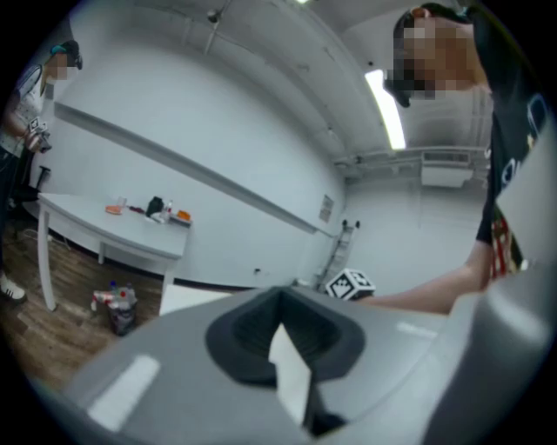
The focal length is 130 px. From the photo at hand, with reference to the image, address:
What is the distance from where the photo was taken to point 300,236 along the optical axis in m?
2.545

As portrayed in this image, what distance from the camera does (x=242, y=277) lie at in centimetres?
191.2

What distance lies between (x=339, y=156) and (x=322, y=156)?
1.494 ft

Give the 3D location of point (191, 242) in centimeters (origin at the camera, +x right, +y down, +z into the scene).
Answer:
(-107.5, 24.2, 143.6)

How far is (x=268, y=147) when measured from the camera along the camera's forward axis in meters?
1.772

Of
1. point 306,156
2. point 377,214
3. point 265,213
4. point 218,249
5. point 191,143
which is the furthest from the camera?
point 377,214

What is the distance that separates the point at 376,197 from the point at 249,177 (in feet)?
9.438

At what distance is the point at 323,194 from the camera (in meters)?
2.677

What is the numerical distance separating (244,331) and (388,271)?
3.074 metres

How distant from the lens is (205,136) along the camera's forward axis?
1267 mm

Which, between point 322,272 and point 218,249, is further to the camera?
point 322,272

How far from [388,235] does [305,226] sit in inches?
70.27

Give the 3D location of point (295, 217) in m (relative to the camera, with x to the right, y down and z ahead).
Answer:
(0.299, -0.087, 2.385)

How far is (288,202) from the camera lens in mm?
2135

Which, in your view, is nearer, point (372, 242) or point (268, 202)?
point (268, 202)

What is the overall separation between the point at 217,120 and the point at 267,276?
2.472 m

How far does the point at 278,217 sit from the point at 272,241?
40.4 centimetres

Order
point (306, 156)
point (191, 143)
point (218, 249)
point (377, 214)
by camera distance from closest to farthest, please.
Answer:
point (191, 143) < point (218, 249) < point (306, 156) < point (377, 214)

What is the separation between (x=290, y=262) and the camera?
2.476 meters

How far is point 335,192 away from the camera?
296.6cm

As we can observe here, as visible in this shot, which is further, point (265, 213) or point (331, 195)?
point (331, 195)

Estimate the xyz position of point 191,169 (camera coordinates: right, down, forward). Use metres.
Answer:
(-1.035, -0.620, 1.314)

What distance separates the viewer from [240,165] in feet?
5.201
